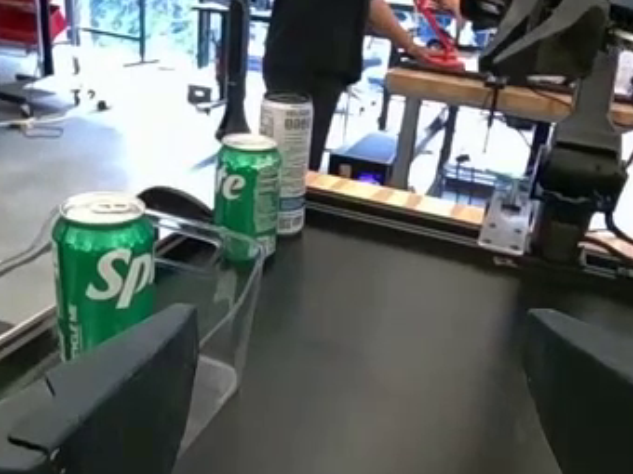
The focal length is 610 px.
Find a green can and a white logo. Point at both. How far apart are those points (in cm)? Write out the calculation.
Green can: at (105, 233), depth ≈ 38.1 cm
White logo: at (121, 285), depth ≈ 39.3 cm
Offset across the image ≈ 3.5 cm
Depth offset = 39.3 - 38.1 = 1.2 cm
Distance = sqrt(offset across the image^2 + depth offset^2) = sqrt(3.5^2 + 1.2^2) = 3.7 cm
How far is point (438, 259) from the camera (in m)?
0.676
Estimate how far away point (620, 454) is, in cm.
7.9
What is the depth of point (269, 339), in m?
0.505
